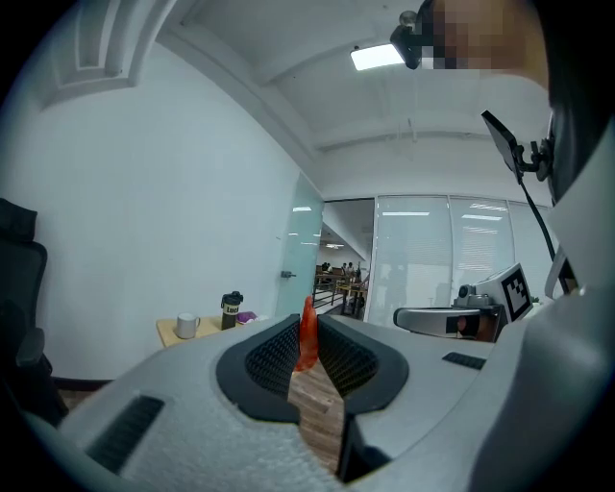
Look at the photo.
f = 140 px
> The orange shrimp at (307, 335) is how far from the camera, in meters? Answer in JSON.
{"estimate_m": 0.097}
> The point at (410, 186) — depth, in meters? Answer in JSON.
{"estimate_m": 1.840}
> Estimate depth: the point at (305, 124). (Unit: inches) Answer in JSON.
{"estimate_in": 83.5}
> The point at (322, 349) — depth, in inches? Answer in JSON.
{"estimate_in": 3.7}
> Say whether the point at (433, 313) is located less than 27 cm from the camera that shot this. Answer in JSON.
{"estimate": true}
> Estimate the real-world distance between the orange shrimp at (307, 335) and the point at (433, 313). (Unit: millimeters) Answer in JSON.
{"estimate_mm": 141}
